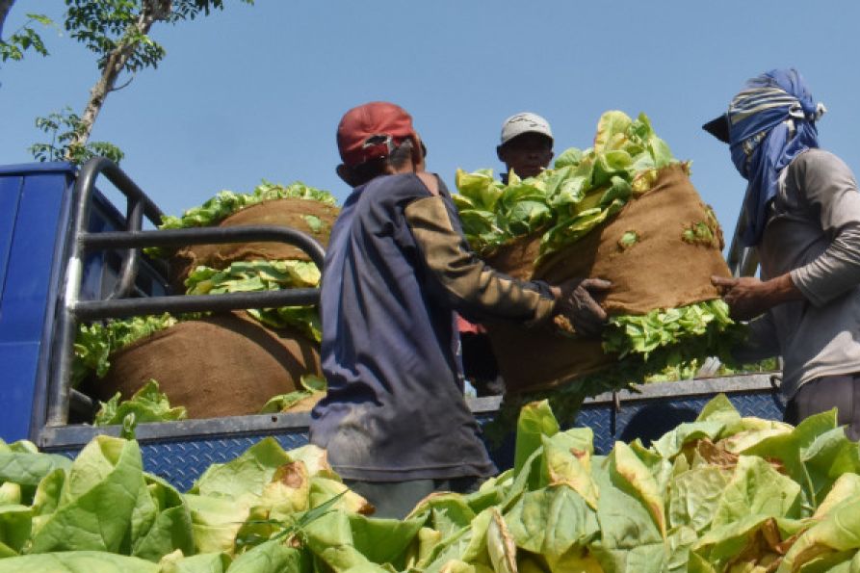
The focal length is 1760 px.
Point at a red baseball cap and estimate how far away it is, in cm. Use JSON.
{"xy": [372, 132], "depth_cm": 424.1}
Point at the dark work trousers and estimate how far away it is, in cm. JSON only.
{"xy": [406, 493], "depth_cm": 397.2}
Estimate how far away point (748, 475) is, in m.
2.65
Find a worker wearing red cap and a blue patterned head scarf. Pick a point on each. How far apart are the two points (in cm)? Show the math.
Worker wearing red cap: at (410, 320), depth ≈ 406.1 cm
Blue patterned head scarf: at (769, 139), depth ≈ 435.9 cm
Difference across the image ≈ 97.9 cm
Depth difference = 435.9 − 406.1 = 29.8 cm
Straight-line distance = √(difference across the image² + depth difference²) = √(97.9² + 29.8²) = 102.3 cm
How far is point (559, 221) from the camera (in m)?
4.24
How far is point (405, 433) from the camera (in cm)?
397.7
